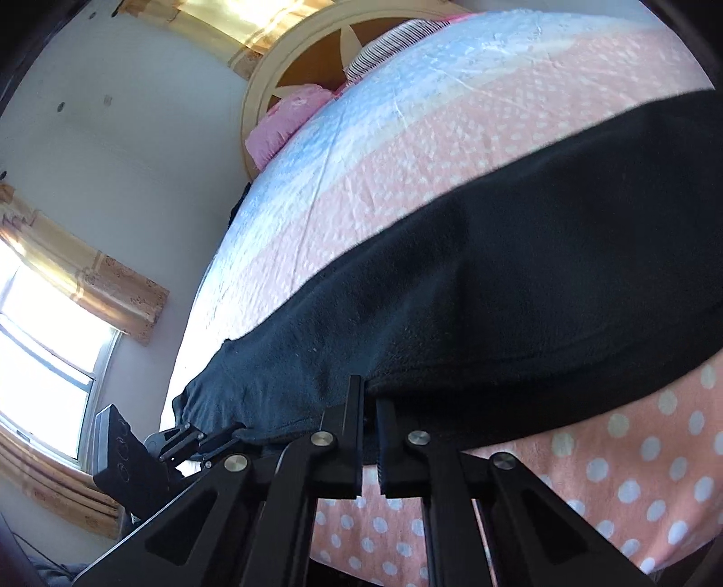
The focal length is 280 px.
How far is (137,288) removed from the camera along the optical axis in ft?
4.171

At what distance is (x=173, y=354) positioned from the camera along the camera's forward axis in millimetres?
1393

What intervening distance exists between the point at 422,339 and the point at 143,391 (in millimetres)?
1721

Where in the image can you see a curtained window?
(40, 361)

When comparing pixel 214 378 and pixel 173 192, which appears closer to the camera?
pixel 214 378

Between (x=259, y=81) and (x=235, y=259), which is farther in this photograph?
(x=259, y=81)

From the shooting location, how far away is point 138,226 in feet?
4.640

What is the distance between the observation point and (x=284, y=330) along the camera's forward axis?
22.7 centimetres

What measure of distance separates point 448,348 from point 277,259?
13.64 inches

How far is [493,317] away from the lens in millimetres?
112

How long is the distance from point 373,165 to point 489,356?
0.301 m

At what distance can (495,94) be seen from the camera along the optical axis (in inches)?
8.34

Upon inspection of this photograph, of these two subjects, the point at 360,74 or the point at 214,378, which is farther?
the point at 360,74

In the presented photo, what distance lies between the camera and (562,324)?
88 mm

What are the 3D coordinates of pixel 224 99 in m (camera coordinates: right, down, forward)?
(-0.967, -1.457, 1.318)

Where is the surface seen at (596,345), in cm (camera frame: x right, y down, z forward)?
(8.6, 1.3, 7.6)

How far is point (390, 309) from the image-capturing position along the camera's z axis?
0.153m

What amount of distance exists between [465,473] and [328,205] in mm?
360
